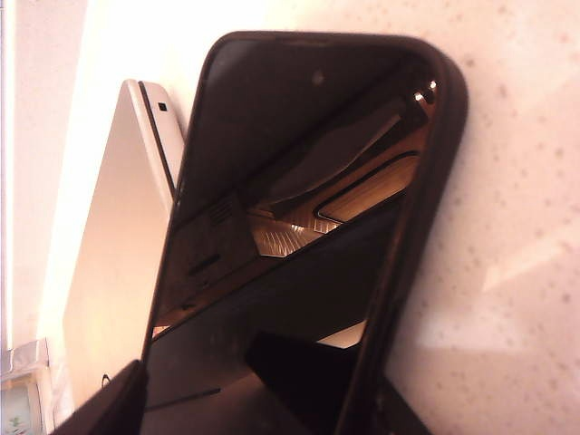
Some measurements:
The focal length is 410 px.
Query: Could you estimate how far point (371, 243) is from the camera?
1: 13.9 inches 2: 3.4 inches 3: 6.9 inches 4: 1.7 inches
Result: 2
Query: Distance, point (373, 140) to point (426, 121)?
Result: 0.5 inches
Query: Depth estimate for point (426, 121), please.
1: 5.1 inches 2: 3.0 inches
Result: 2
